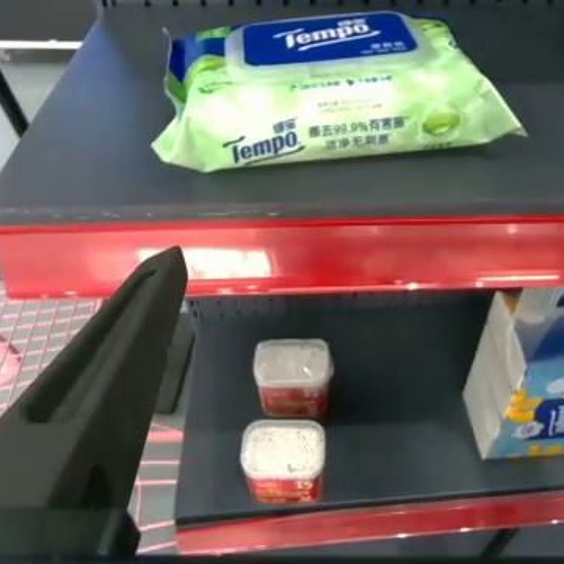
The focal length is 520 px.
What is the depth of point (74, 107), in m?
0.34
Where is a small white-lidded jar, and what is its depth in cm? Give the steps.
Position in the image: (282, 448)
Edge pixels: (283, 420), (283, 502)
Size in the image = 502 − 420 = 82 px
True size ≈ 9.3 cm
Depth = focal length × true size ÷ size in the image = 520 × 9.3 ÷ 82 = 59.0 cm
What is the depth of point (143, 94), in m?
0.36
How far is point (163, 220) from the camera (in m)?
0.27
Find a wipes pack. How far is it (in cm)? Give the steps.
Position in the image: (350, 85)
Edge pixels: (173, 103), (478, 72)
Size in the image = √((478 − 173)² + (103 − 72)²) = 307 px
True size ≈ 16.9 cm
Depth = focal length × true size ÷ size in the image = 520 × 16.9 ÷ 307 = 28.6 cm
